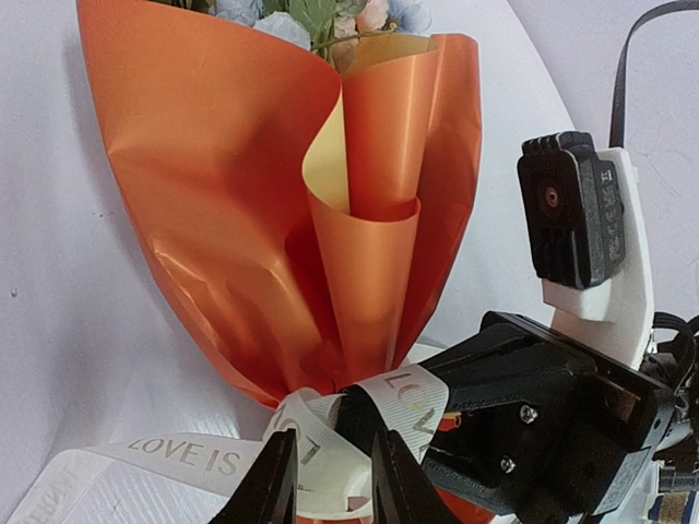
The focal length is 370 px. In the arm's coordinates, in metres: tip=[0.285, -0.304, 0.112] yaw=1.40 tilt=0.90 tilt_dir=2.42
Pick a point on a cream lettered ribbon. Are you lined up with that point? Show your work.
Cream lettered ribbon: pixel (210, 463)
Where the gripper would land if lowered straight down: (311, 433)
Gap right in the picture ≈ -0.026 m
Gap up in the picture ≈ -0.017 m
Picture right, in the arm's axes = (cos(yaw), sin(yaw)) = (cos(1.40), sin(1.40)) = (0.170, 0.985)
Picture up, in the arm's axes = (-sin(yaw), cos(yaw)) = (-0.985, 0.170)
Move = gap right × picture right + gap up × picture up = -0.026 × (0.170, 0.985) + (-0.017) × (-0.985, 0.170) = (0.012, -0.028) m
Goal = tip + move = (0.285, -0.304) + (0.012, -0.028) = (0.297, -0.332) m
Distance to move = √(0.012² + (-0.028)²) = 0.030 m
Lined up (within 0.02 m)? 0.030 ≥ 0.02, so no
